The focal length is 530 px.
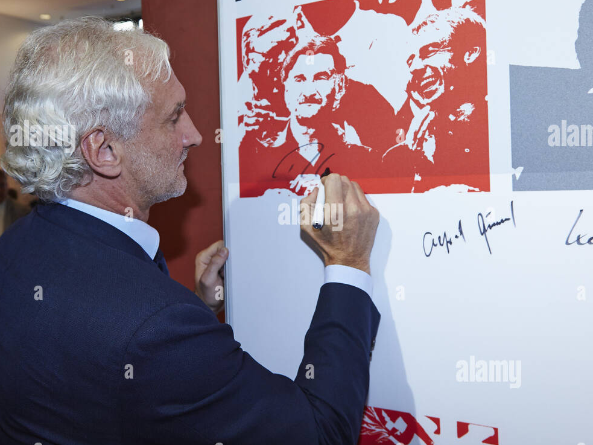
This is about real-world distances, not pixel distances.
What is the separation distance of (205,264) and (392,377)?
557 millimetres

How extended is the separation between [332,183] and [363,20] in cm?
34

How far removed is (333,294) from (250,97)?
541 mm

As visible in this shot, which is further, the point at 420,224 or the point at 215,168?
the point at 215,168

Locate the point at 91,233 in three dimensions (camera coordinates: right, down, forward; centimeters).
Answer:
(-36, 2, 94)

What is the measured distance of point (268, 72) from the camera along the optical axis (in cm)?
124

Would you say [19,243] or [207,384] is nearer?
[207,384]

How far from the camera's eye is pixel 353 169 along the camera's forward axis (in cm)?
112

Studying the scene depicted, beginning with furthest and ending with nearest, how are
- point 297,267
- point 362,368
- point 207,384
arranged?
point 297,267, point 362,368, point 207,384

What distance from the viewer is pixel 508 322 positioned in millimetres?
955

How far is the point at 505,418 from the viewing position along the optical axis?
0.96m

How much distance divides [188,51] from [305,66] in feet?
1.46

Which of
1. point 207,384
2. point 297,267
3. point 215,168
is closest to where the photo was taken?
point 207,384

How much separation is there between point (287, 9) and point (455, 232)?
62 centimetres

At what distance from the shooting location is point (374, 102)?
1091 mm

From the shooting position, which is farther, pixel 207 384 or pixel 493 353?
pixel 493 353

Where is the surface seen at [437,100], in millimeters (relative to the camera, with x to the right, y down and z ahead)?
(271, -233, 1019)

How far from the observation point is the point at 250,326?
1.28 meters

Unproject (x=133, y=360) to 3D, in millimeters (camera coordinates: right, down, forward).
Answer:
(-241, 205, 786)

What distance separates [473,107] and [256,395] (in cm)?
64

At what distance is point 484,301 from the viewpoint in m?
0.98

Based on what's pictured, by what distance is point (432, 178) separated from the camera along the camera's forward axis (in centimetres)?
103

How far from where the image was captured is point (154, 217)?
1.54 meters
